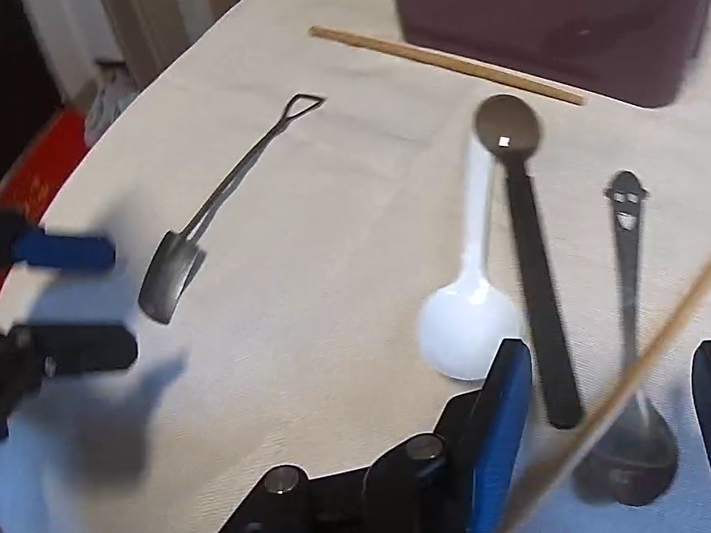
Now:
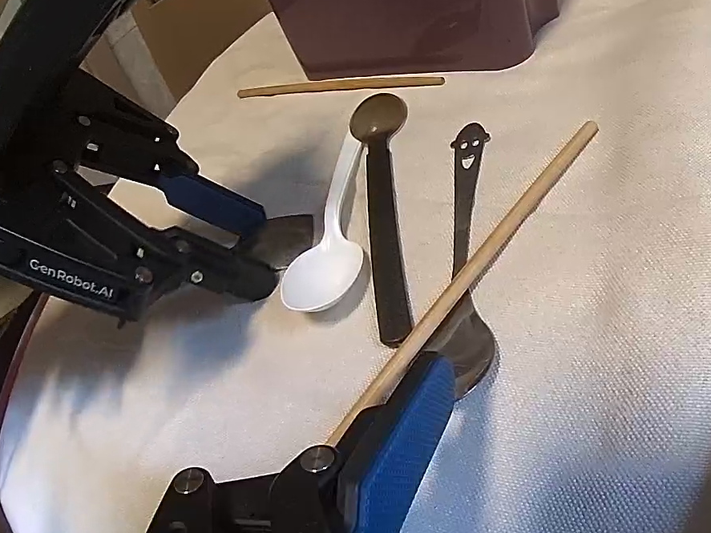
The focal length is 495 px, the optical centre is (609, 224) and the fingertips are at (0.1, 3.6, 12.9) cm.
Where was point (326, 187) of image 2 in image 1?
[454, 204]
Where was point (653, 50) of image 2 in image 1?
out of view
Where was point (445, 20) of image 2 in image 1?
[581, 25]
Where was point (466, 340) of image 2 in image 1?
[635, 435]
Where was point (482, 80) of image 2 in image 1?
[627, 115]
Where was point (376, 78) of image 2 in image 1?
[498, 70]
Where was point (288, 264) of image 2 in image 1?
[417, 301]
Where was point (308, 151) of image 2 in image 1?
[417, 142]
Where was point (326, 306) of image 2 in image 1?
[475, 370]
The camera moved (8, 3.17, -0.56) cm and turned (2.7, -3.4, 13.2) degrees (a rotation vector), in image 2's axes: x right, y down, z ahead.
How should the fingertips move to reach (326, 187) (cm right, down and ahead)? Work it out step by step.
Match in image 1: (454, 204)
Lens distortion: too large to triangulate
Depth ≈ 20.6 cm
Right of the camera ≈ -13.4 cm
Down from the camera ≈ -1.8 cm
Offset = (right, down, depth) − fingertips = (-13.4, -1.8, 20.6) − (0.1, 3.6, 12.9) = (-13.5, -5.4, 7.7) cm
Between the fingers? no
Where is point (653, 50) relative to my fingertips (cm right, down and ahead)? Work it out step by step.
Match in image 1: out of view, so can't triangulate
Depth ≈ 23.4 cm
Right of the camera ≈ 2.2 cm
Down from the camera ≈ -8.6 cm
Offset = (right, down, depth) − fingertips = (2.2, -8.6, 23.4) − (0.1, 3.6, 12.9) = (2.1, -12.2, 10.5) cm
Between the fingers? no
